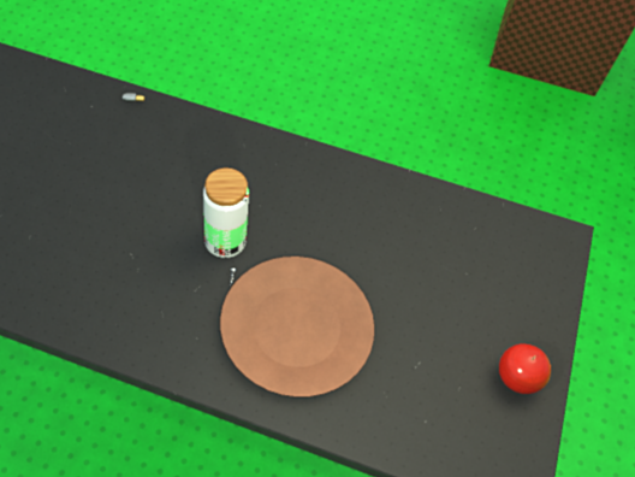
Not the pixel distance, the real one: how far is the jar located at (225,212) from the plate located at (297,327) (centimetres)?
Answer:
19.9
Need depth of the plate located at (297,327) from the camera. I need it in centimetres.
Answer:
114.8
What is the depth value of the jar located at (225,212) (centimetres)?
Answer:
109.3
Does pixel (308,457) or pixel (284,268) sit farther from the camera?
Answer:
pixel (308,457)
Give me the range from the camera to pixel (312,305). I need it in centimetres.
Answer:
116.9
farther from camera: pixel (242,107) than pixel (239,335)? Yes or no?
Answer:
Yes.
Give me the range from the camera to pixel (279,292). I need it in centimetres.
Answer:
117.5
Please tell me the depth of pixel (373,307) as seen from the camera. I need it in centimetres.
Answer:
118.3
